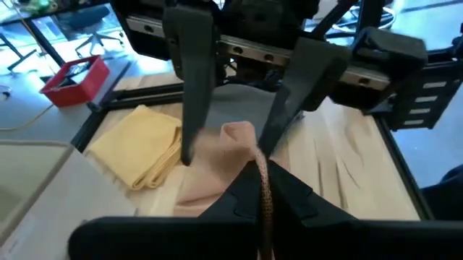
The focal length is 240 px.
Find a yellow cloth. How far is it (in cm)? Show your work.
Position in the image: (137, 148)
Opposite edges: (116, 175), (168, 115)
Apparent span = √((168 - 116)² + (175 - 115)²) = 79 px
Physical span ≈ 19.3 cm
Depth = focal length × physical span / apparent span = 240 × 19.3 / 79 = 58.6 cm
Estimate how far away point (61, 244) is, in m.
0.301
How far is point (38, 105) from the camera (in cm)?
253.9
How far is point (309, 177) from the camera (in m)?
0.445
